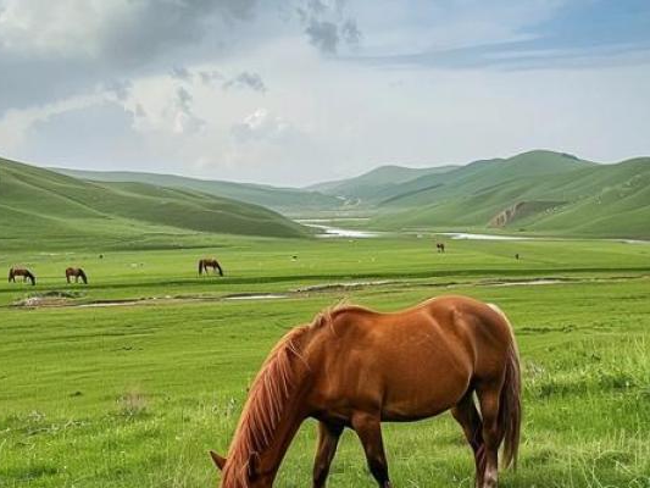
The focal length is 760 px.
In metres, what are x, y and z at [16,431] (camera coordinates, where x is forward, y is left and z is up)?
(13.67, 5.60, -3.40)

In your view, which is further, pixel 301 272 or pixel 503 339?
pixel 301 272

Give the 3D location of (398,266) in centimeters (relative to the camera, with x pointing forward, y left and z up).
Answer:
(6885, -664, -205)

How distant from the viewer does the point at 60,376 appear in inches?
913

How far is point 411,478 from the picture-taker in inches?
317

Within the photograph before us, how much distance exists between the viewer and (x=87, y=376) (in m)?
23.2

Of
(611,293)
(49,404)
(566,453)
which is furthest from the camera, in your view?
(611,293)

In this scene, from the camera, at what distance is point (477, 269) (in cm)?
6418

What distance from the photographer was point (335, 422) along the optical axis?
718cm

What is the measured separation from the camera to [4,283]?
59.6 m

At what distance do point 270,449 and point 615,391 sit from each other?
729 centimetres

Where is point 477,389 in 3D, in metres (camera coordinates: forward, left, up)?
(8.07, -1.62, -1.55)

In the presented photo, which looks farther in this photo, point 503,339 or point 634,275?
point 634,275

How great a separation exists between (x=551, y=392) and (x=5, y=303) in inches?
1629

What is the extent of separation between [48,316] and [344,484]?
3464 centimetres

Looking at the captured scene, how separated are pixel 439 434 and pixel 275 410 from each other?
14.7ft

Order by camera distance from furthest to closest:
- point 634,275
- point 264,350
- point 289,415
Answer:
point 634,275
point 264,350
point 289,415

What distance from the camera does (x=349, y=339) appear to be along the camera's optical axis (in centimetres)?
732

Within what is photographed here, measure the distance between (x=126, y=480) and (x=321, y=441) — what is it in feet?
9.36

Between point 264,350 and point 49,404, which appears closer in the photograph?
point 49,404

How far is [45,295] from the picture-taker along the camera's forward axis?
49.7 m

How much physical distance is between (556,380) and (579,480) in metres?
5.64

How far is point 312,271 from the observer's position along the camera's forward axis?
65.2 meters
